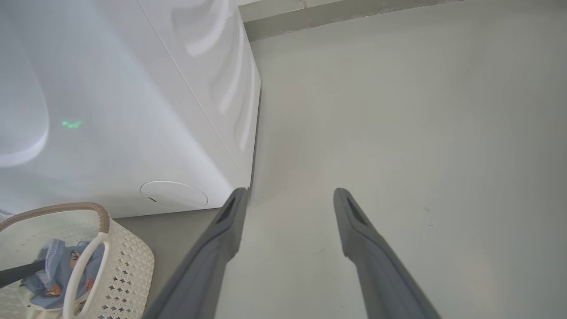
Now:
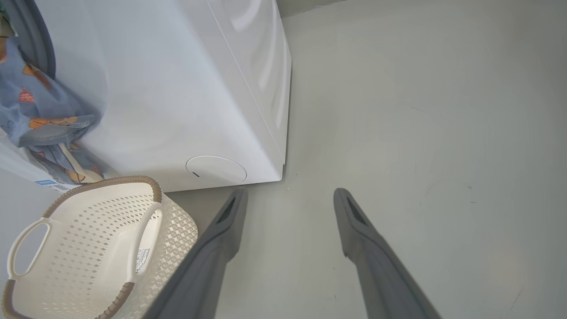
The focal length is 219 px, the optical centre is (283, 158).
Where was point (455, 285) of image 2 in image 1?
hidden
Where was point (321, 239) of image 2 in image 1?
[283, 266]
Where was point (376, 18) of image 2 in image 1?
[341, 45]
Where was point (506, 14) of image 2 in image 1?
[457, 44]
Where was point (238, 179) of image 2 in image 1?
[200, 204]
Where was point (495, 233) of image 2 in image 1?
[451, 254]
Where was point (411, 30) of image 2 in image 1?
[373, 58]
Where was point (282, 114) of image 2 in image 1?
[248, 136]
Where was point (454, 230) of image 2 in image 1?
[413, 253]
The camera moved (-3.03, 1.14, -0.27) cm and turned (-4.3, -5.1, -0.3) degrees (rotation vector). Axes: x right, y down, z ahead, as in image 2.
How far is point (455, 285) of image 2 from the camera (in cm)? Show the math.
Same point in image 1: hidden, so can't triangulate
Estimated depth ≈ 27.0 cm
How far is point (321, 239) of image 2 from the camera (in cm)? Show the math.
Same point in image 1: (283, 266)
Lens distortion: small
Corrected for the turn = (283, 266) rotated by (4.3, 5.1, 0.3) degrees = (302, 247)
Parallax in x = 302 − 321 = -19 px
Pixels from centre = 302 − 283 = 19 px
Depth = (focal length × move right − pixels from centre × move ahead) ÷ parallax = (219 × (-3.03) − 19 × (-0.27)) ÷ (-19) = (-663.57 − (-5.13)) ÷ (-19) = -658.44 ÷ (-19) = 34.7 cm
